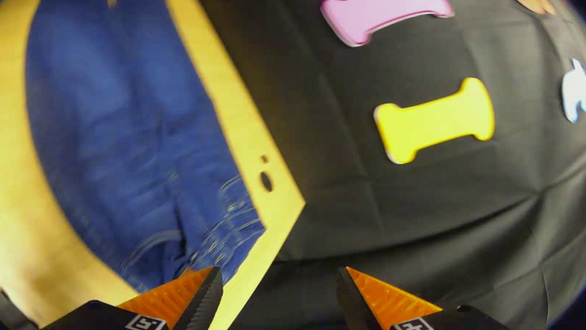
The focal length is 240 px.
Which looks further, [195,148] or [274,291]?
[274,291]

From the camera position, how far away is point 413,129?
0.49 m

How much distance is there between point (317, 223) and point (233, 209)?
41.7cm

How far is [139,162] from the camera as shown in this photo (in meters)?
0.25

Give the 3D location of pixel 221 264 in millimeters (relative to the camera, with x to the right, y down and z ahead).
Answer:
(-101, 163, 296)

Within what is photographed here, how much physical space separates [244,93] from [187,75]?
0.718 feet

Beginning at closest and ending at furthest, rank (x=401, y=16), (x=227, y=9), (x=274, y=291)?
(x=401, y=16), (x=227, y=9), (x=274, y=291)

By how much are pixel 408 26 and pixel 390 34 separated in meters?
0.05

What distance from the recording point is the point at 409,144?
1.676 feet

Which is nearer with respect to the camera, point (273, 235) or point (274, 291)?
point (273, 235)

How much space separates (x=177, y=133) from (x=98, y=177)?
16.2 centimetres

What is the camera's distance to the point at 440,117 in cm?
44.8

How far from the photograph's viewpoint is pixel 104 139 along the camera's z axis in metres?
0.21

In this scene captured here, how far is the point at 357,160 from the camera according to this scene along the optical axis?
0.59 metres

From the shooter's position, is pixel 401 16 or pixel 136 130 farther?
pixel 401 16

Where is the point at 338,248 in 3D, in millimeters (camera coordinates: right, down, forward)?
(168, 337, 774)

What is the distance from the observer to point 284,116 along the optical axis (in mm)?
597

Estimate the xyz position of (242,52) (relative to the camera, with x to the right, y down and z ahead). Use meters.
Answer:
(-0.129, -0.339, 0.540)

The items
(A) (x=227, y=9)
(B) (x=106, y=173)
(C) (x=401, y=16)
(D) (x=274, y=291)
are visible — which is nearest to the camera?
(B) (x=106, y=173)

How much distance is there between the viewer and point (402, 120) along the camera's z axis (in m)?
0.49

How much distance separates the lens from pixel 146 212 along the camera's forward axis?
0.23 m

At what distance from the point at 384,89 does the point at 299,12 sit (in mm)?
283

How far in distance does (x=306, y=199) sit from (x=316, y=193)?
0.05 m
